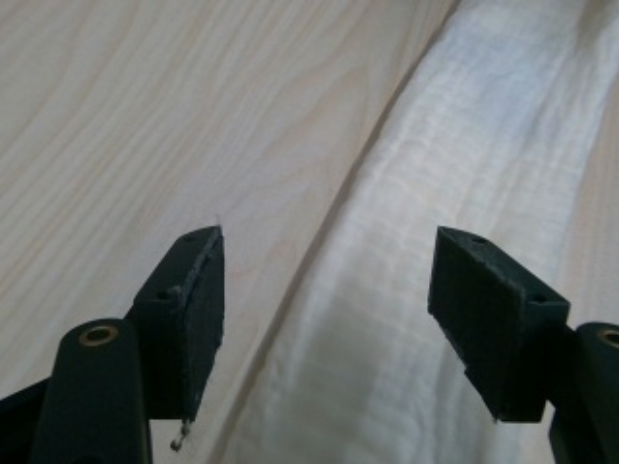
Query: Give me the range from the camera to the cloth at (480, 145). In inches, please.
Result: 7.1 in
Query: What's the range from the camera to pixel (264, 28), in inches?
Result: 8.0 in
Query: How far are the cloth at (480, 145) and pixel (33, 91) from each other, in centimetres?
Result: 19.4 cm
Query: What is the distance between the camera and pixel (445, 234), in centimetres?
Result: 9.6 cm
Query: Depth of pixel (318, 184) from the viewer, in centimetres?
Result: 16.7 cm
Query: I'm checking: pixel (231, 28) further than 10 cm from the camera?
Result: Yes
